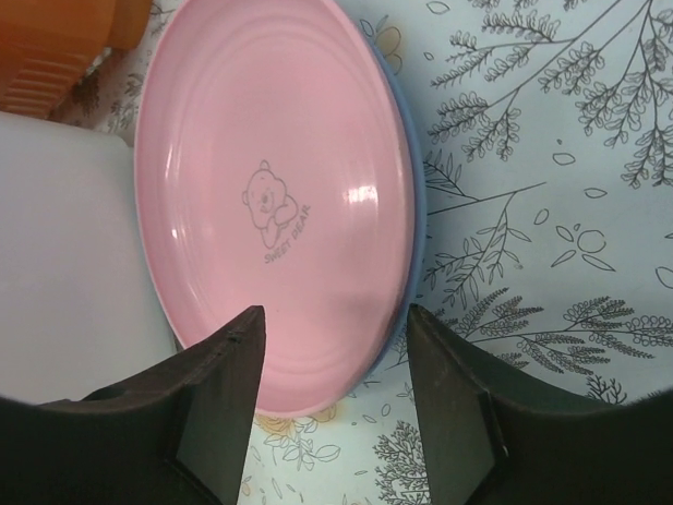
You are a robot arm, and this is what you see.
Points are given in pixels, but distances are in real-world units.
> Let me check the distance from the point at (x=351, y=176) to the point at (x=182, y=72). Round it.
12 cm
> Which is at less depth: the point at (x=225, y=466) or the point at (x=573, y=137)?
The point at (x=225, y=466)
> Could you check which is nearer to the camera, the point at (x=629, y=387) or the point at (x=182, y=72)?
The point at (x=629, y=387)
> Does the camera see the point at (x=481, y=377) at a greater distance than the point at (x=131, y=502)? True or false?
True
